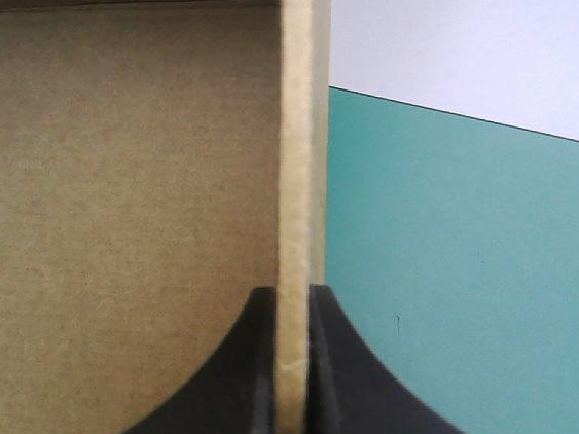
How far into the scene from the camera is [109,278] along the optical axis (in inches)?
7.38

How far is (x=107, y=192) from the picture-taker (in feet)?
0.620

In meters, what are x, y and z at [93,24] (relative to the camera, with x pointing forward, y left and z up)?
(0.193, 0.076, 0.074)

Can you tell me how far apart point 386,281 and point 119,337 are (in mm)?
287

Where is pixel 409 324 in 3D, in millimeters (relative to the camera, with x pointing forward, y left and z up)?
(416, -97, -86)

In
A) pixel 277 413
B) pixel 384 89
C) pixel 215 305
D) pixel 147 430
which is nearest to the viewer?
pixel 147 430

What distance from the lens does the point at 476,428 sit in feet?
1.232

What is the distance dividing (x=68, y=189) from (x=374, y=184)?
0.333 metres

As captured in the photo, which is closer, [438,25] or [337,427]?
[337,427]

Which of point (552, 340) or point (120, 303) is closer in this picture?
point (120, 303)

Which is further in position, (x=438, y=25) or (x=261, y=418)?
(x=438, y=25)

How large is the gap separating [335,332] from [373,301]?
0.341 m

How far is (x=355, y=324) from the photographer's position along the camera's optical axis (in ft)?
1.384

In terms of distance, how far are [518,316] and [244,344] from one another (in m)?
0.370

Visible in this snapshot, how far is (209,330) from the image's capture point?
18.5 centimetres

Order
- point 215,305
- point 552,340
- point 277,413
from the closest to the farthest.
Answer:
point 277,413
point 215,305
point 552,340

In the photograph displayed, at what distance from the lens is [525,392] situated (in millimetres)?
382

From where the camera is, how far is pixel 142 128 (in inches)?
7.48

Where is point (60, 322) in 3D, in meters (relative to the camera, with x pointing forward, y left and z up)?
(0.187, 0.083, -0.038)

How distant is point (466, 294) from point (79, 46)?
0.344 m

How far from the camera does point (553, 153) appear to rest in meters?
0.462

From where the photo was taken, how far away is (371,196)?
475 millimetres

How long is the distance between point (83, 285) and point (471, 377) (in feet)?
1.013
